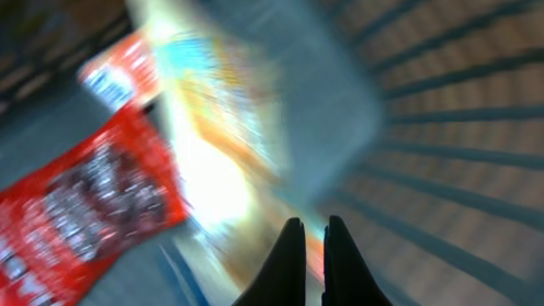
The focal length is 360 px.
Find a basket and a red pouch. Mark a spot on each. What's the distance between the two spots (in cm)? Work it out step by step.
Basket: at (477, 15), depth ≈ 22.6 cm
Red pouch: at (51, 229), depth ≈ 26.9 cm
Gap in the image plane ≈ 34.1 cm
Depth gap = 26.9 − 22.6 = 4.3 cm
Distance = √(gap in the image plane² + depth gap²) = √(34.1² + 4.3²) = 34.4 cm
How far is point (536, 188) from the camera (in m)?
0.197
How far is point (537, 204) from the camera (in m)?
0.189
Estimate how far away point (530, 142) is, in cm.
21.9
